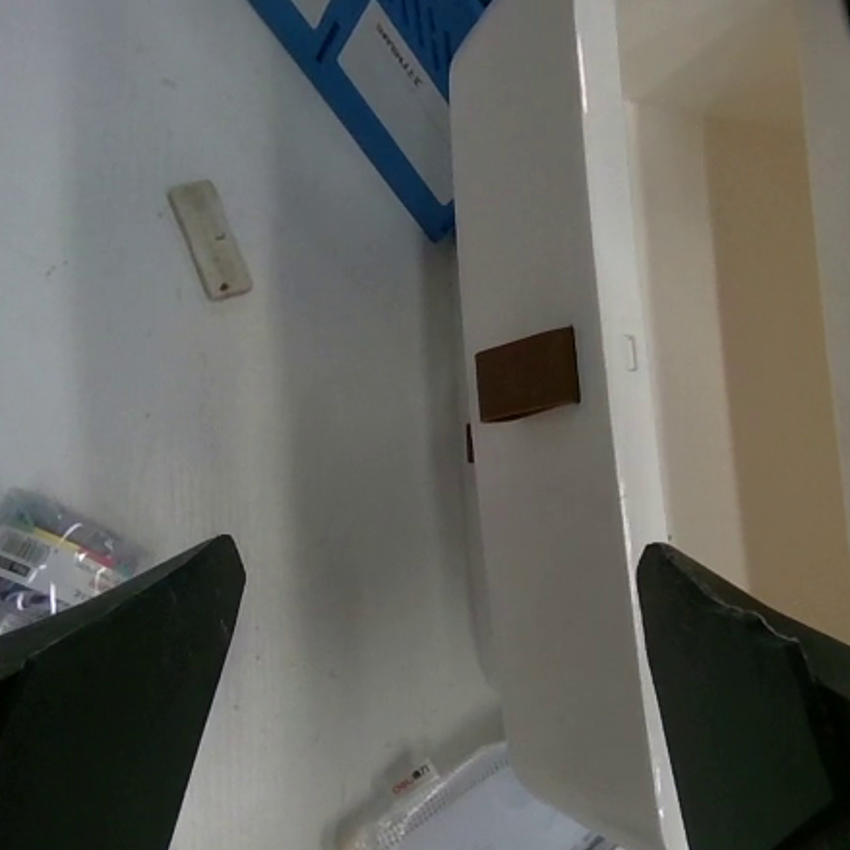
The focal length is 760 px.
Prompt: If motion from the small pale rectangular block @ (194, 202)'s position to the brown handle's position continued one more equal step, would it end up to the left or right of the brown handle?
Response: right

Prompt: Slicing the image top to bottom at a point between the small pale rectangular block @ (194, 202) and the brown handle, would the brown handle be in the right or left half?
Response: right

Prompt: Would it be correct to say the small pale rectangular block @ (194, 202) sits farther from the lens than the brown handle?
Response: yes

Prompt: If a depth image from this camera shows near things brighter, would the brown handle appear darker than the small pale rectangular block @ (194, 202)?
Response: no

